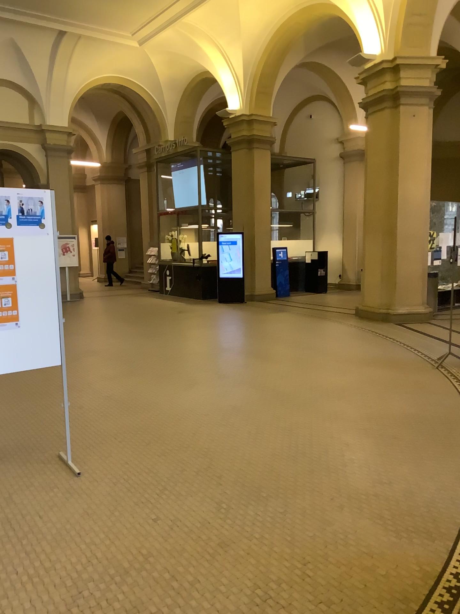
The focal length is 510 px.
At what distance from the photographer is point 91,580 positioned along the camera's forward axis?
237cm

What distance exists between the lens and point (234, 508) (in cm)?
298

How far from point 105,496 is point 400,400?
2931 mm

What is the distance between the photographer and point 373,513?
2.91 metres

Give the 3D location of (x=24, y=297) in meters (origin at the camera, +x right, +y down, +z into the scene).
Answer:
(-1.36, -0.02, 3.37)

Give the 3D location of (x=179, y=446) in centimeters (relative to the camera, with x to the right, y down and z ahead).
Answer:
(-38, 112, 391)

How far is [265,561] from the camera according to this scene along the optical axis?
8.16 ft

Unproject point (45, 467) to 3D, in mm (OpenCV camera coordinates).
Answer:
(-1279, 1166, 3535)

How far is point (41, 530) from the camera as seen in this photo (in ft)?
9.13

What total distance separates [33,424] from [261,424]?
6.34 ft

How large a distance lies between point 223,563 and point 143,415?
2.26 meters

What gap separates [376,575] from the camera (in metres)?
2.38

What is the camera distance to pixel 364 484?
3244mm

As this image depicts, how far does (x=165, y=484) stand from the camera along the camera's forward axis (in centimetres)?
329

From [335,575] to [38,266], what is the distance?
100 inches

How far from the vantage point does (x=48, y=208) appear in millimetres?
3424
